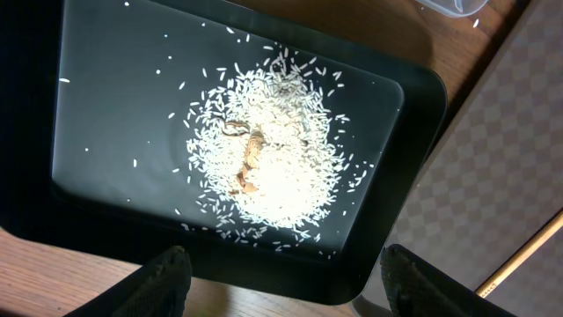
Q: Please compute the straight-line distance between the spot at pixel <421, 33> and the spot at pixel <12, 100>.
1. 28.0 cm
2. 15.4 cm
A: 1
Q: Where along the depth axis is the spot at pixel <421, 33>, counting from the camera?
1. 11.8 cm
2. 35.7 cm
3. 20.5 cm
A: 3
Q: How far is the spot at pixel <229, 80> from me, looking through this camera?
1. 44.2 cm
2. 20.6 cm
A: 2
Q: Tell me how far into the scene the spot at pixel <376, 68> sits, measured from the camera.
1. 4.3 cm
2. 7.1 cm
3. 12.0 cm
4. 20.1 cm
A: 4
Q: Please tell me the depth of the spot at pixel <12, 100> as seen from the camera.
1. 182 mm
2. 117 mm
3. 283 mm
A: 1
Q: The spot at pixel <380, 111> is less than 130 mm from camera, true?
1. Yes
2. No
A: 2
